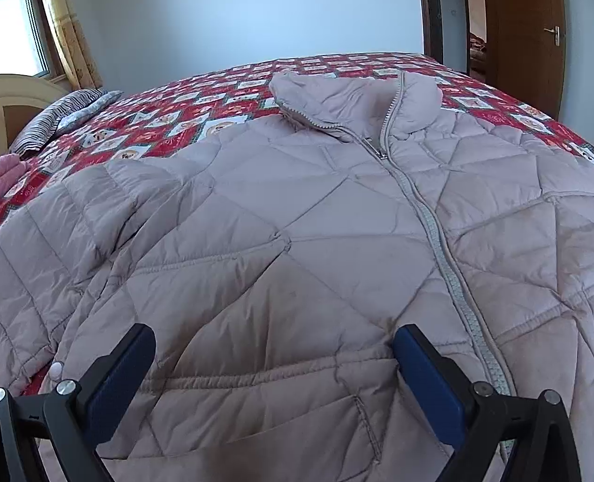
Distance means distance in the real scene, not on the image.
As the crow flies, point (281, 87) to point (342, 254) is nine inches.
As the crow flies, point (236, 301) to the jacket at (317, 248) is two inches.
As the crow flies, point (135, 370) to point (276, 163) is nine inches.
